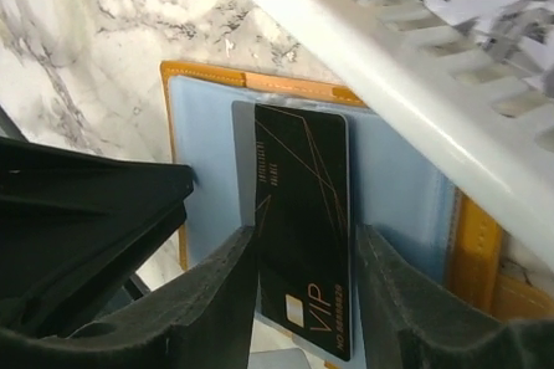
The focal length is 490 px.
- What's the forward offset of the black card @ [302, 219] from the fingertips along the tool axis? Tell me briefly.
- Approximately 12 millimetres.
